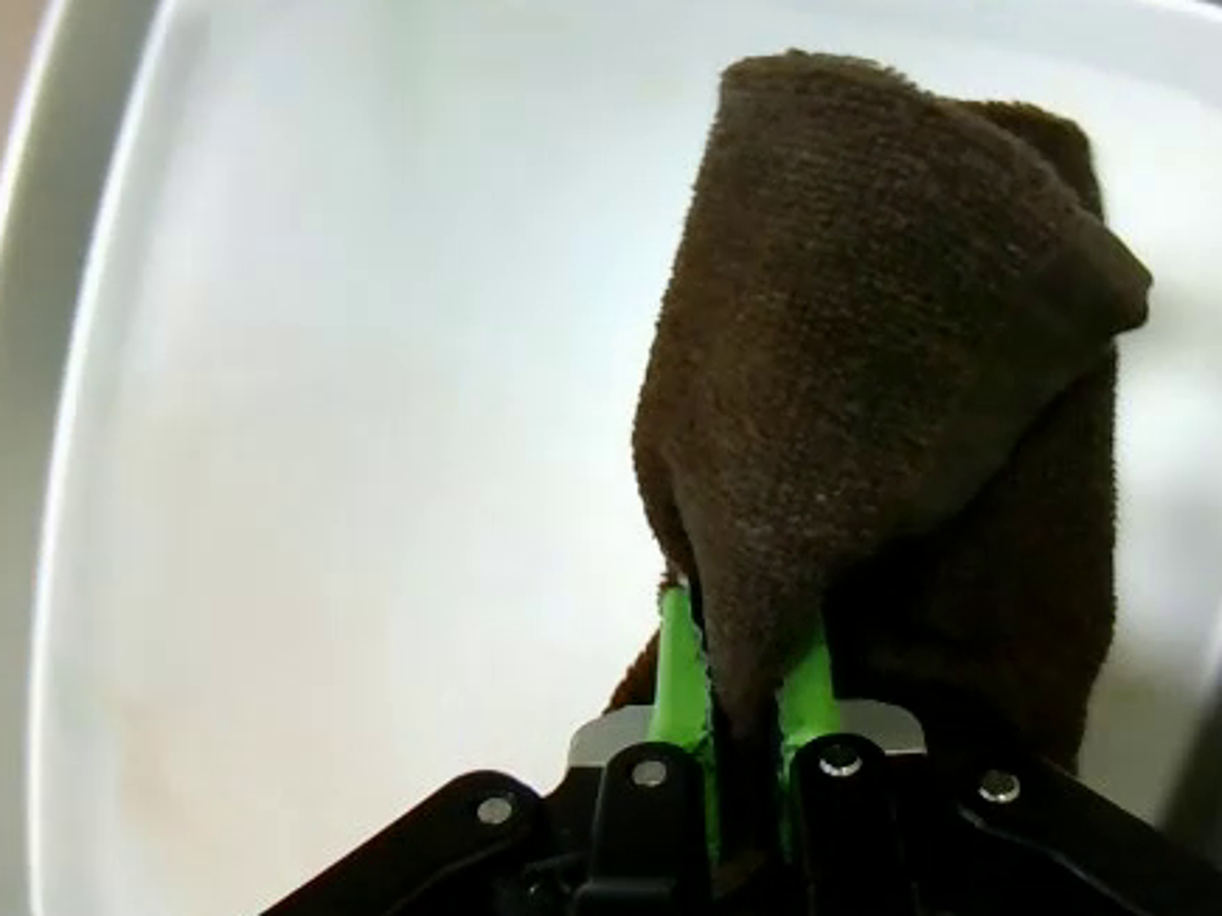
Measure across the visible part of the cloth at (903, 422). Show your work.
True span ≈ 6.5 cm
Endpoints: (643, 394), (1115, 445)
Apparent span = √((1115 - 643)² + (445 - 394)²) = 475 px
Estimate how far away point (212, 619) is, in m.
0.212
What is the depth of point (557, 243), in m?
0.188
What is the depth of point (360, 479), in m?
0.200
